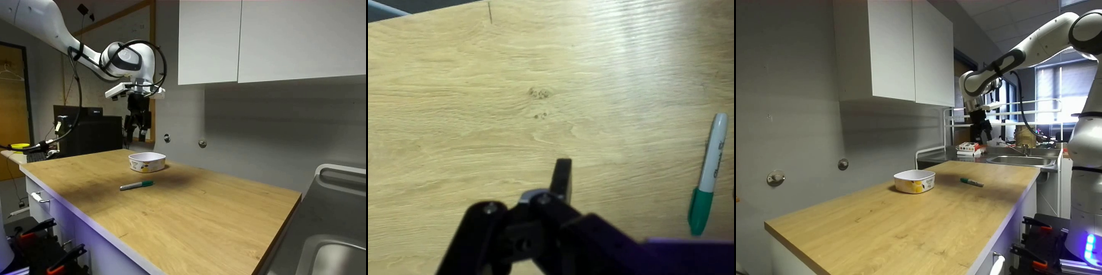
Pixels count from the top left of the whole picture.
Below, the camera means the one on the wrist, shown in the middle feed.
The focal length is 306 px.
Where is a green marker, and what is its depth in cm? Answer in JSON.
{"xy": [710, 173], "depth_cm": 33.1}
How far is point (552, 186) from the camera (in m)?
0.128
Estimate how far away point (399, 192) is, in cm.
40.3
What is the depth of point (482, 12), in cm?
36.1
